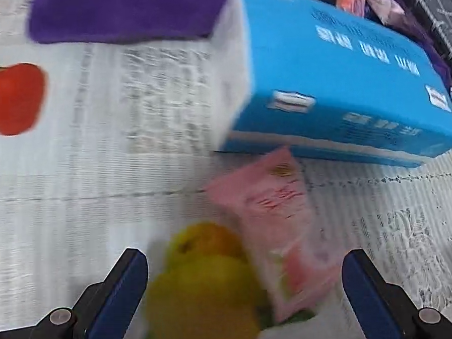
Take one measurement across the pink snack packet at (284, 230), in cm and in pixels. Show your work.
Actual size ≈ 3.5 cm
Opposite edges: (247, 250), (315, 215)
Size in pixels = √((315 - 247)² + (250 - 215)²) = 76 px
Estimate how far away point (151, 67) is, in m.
0.172
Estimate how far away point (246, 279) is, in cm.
13.5
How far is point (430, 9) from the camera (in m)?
0.287
